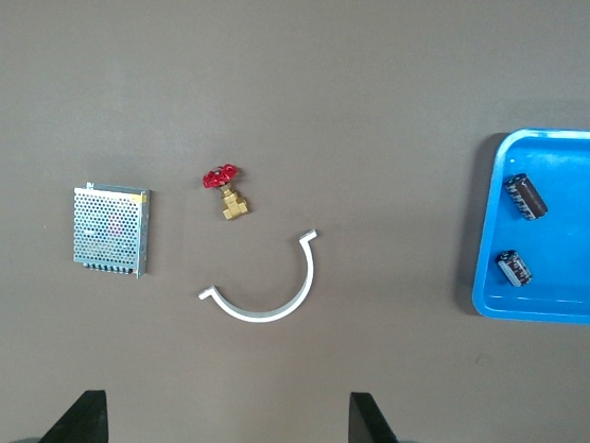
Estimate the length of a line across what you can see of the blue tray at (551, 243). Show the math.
True size ≈ 26.5 cm
Edges: (531, 129), (531, 320)
Size in the image = 320 - 129 = 191 px
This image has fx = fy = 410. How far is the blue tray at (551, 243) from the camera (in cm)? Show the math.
Distance = focal length * true size / size in the image = 410 * 26.5 / 191 = 56.9 cm
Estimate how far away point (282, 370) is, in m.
0.662
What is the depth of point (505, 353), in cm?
63.2
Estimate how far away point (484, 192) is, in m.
0.584
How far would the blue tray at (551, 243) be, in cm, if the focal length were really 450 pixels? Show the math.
Distance = focal length * true size / size in the image = 450 * 26.5 / 191 = 62.4 cm
